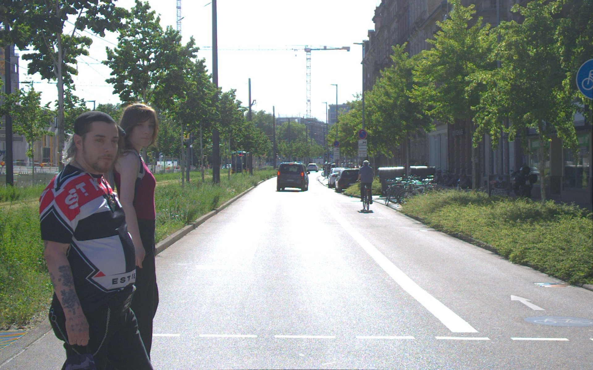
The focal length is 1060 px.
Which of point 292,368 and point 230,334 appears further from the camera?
point 230,334

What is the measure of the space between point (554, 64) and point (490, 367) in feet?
61.7

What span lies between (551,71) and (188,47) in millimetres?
8919

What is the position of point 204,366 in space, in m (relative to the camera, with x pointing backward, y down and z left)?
(-8.12, 1.41, 0.69)

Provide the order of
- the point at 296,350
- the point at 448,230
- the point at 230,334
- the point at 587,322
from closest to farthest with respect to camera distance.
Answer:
the point at 296,350
the point at 230,334
the point at 587,322
the point at 448,230

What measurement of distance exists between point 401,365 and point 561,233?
10.5m

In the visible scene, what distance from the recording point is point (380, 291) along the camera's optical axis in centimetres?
1339

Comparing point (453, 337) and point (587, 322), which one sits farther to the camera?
point (587, 322)

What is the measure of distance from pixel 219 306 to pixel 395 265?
6.13 meters

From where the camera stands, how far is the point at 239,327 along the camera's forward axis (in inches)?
403

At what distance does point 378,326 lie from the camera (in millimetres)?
10365

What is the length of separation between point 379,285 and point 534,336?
14.2ft

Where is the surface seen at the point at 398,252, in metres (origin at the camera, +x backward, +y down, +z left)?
(-19.95, 1.33, -1.96)

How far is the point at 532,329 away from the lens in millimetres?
10391

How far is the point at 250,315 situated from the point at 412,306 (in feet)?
6.74

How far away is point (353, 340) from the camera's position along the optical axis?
9.54 m

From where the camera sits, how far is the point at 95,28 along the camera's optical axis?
636 inches

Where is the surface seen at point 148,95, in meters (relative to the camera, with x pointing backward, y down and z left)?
(-27.08, -2.19, 3.73)

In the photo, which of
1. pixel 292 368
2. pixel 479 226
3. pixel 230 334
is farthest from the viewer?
pixel 479 226

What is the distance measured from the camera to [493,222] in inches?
921

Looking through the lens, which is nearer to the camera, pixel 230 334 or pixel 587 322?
pixel 230 334

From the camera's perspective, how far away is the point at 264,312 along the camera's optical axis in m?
11.2

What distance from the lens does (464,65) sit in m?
35.1
